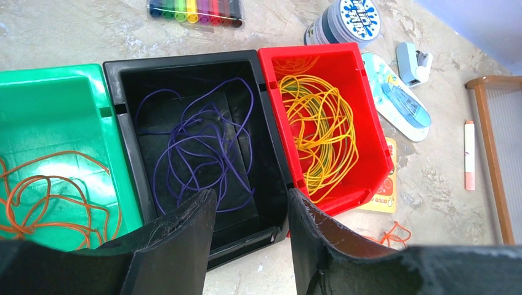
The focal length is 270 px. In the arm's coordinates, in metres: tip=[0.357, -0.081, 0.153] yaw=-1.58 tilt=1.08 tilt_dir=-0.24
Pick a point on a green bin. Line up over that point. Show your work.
Green bin: at (55, 110)
Spot straight below the gripper: (203, 198)
Error right in the image ≈ -0.128 m
Error up in the image ≈ 0.067 m
Image right, in the arm's axes = (cos(yaw), sin(yaw)) = (cos(-1.58), sin(-1.58)) = (-0.009, -1.000)
Image up, in the arm's axes = (-sin(yaw), cos(yaw)) = (1.000, -0.009)
Move = error right * image right + error up * image up = -0.128 * (-0.009, -1.000) + 0.067 * (1.000, -0.009) = (0.068, 0.127) m
Target = tip + move = (0.357, -0.081) + (0.068, 0.127) = (0.425, 0.046) m
Distance to move = sqrt(0.068^2 + 0.127^2) = 0.144 m
Lined up already (within 0.02 m)? 0.144 >= 0.02, so no
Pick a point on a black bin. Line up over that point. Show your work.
Black bin: at (178, 59)
Spot straight below the gripper: (203, 198)
Error right in the image ≈ -0.041 m
Error up in the image ≈ 0.103 m
Image right, in the arm's axes = (cos(yaw), sin(yaw)) = (cos(-1.58), sin(-1.58)) = (-0.009, -1.000)
Image up, in the arm's axes = (-sin(yaw), cos(yaw)) = (1.000, -0.009)
Move = error right * image right + error up * image up = -0.041 * (-0.009, -1.000) + 0.103 * (1.000, -0.009) = (0.103, 0.040) m
Target = tip + move = (0.357, -0.081) + (0.103, 0.040) = (0.460, -0.041) m
Distance to move = sqrt(0.103^2 + 0.040^2) = 0.110 m
Lined up already (within 0.02 m)? 0.110 >= 0.02, so no
